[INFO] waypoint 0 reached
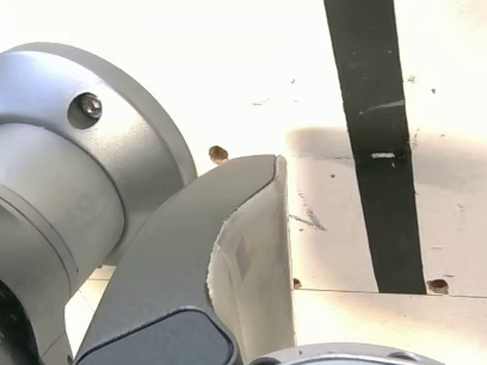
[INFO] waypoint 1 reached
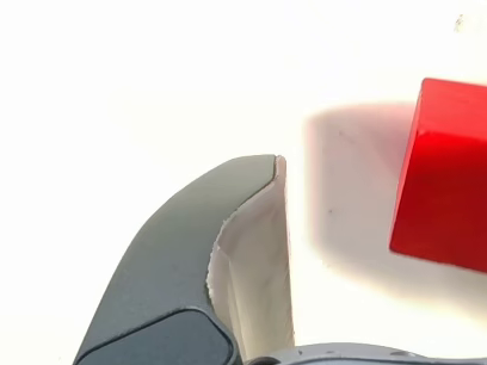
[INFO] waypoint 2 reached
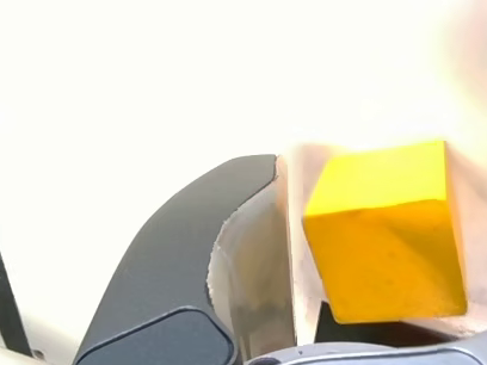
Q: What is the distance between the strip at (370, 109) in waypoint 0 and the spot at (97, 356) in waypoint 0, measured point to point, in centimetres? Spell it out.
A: Twelve centimetres
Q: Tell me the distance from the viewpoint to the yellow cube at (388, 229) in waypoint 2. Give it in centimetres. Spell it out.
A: Twelve centimetres
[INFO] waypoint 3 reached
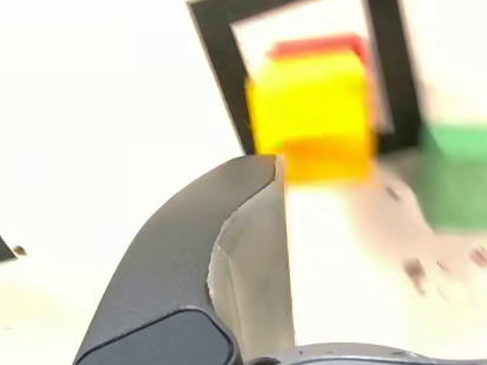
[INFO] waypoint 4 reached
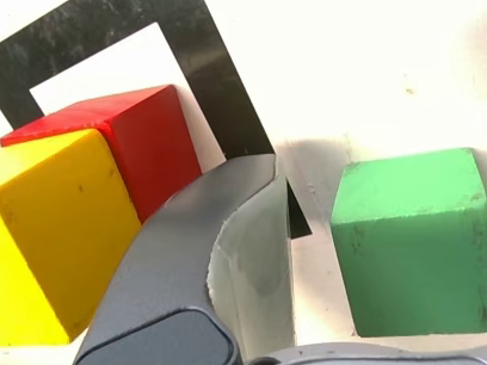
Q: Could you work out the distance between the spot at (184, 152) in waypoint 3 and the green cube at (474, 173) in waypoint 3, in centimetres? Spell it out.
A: Fifteen centimetres
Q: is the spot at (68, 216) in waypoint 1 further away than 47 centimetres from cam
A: No
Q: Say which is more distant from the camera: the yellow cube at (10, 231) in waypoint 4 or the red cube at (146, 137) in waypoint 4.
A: The red cube
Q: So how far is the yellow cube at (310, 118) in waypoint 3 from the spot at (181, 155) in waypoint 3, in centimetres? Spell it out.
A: Twelve centimetres
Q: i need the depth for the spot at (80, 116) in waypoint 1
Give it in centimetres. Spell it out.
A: Twenty centimetres
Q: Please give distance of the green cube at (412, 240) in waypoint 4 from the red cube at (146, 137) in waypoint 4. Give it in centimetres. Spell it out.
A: Eight centimetres
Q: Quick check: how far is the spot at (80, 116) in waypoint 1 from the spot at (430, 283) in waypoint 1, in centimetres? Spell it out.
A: Sixteen centimetres
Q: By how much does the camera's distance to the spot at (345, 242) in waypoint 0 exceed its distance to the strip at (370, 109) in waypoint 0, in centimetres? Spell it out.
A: Four centimetres
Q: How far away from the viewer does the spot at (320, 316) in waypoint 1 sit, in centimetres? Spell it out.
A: Twenty-two centimetres
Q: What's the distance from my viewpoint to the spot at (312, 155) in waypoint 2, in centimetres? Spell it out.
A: Seventeen centimetres
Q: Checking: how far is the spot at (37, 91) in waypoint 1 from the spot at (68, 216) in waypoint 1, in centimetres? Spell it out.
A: Seven centimetres
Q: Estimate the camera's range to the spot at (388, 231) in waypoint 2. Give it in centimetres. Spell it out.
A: Twelve centimetres
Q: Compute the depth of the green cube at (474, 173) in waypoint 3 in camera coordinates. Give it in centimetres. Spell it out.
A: Twenty-one centimetres
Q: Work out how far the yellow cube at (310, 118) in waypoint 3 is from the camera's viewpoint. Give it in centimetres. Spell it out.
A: Sixteen centimetres
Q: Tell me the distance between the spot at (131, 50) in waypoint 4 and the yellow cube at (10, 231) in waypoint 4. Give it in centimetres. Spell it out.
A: Nine centimetres
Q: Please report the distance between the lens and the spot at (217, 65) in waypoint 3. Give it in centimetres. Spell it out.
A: Twenty-four centimetres
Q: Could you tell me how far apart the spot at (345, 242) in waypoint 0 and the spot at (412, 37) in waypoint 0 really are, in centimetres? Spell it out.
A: Nine centimetres
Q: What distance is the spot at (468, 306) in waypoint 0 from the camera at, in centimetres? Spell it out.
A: Nineteen centimetres
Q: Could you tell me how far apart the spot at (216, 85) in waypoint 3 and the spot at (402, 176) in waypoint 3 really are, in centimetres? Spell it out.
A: Eleven centimetres
